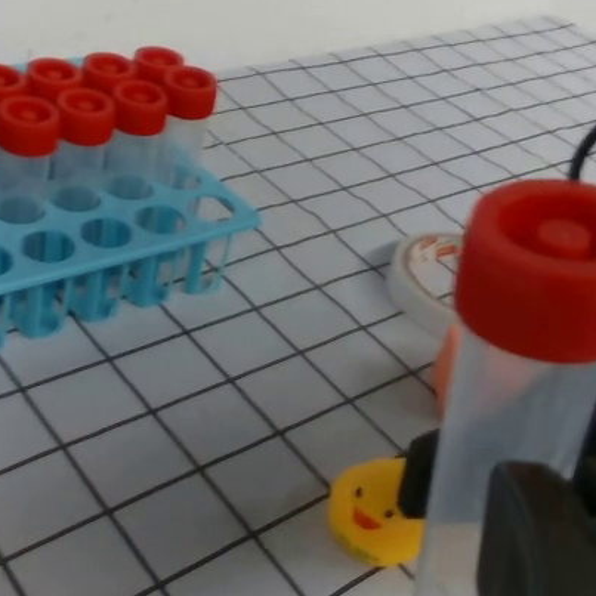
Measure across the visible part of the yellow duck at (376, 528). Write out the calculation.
Physical size ≈ 4.5 cm
Endpoints: (358, 465), (388, 567)
Size in pixels = √((388 − 358)² + (567 − 465)²) = 106 px
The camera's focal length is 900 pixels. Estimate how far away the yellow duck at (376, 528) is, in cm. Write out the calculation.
Distance = focal length × physical size / size in pixels = 900 × 4.5 / 106 = 38.2 cm
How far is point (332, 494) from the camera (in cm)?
39.7
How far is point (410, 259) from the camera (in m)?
0.567
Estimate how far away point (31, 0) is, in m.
0.597
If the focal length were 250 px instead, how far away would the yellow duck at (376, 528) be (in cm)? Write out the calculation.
Distance = focal length × physical size / size in pixels = 250 × 4.5 / 106 = 10.6 cm
